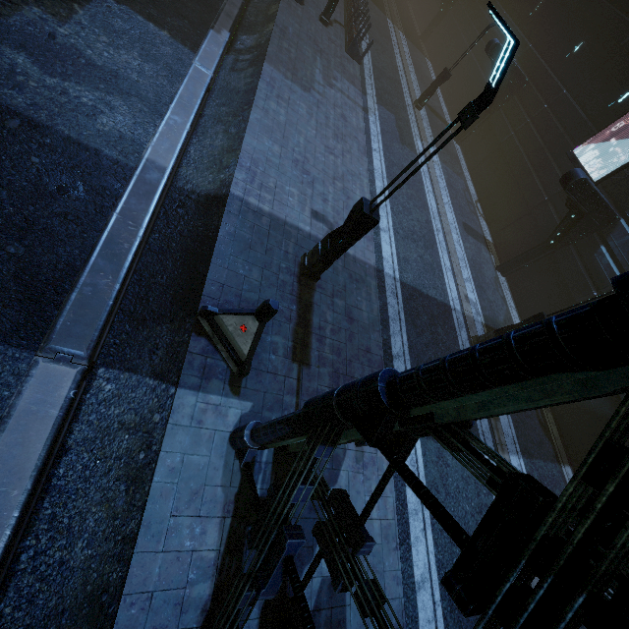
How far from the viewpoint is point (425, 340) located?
10.1m

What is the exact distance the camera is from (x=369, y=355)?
834 centimetres

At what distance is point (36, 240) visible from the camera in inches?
238

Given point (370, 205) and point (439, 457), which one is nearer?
point (370, 205)

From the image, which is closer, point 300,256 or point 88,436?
point 88,436

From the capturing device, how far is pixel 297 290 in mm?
7852

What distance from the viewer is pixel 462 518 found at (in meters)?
7.80

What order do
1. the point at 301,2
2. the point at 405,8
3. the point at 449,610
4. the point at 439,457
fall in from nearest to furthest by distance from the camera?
the point at 449,610, the point at 439,457, the point at 301,2, the point at 405,8

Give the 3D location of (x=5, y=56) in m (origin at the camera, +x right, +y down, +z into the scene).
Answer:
(-7.11, -5.93, 7.23)

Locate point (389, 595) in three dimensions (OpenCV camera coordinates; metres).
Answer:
(1.42, 5.29, 5.93)

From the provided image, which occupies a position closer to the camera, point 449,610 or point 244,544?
point 244,544

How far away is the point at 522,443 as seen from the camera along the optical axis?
1084cm

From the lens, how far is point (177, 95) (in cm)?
885

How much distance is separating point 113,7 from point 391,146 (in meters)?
11.6

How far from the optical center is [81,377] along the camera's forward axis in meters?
4.95

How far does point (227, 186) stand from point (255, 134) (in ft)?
8.32

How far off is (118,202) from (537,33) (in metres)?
28.1

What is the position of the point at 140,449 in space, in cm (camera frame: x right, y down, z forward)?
(-280, 217, 505)

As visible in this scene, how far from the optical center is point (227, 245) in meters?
7.20

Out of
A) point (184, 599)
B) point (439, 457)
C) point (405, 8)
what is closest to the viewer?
point (184, 599)

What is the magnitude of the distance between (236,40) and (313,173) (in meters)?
8.06

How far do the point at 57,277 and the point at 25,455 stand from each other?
3.28m

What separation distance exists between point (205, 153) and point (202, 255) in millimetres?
4059
